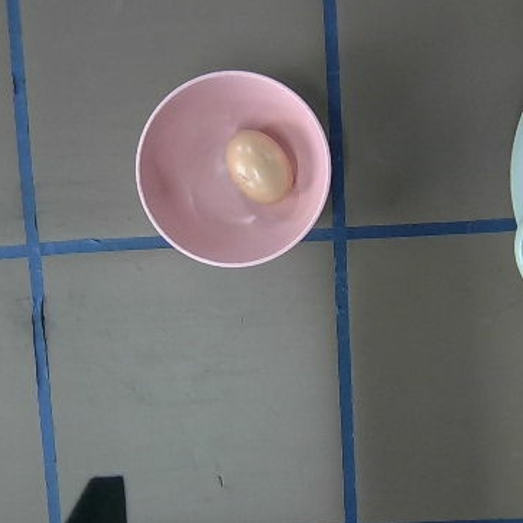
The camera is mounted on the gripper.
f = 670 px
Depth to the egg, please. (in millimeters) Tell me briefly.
476 millimeters from the camera.
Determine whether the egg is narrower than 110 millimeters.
Yes
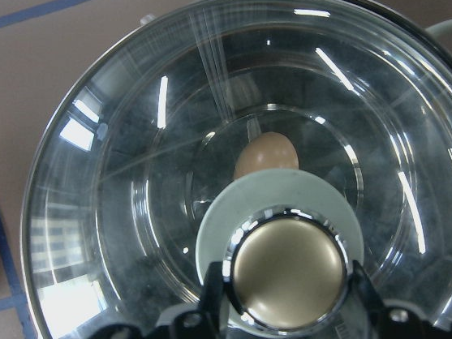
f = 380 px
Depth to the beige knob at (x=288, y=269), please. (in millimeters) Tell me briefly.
138 millimeters from the camera.
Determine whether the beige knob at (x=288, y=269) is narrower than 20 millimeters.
No
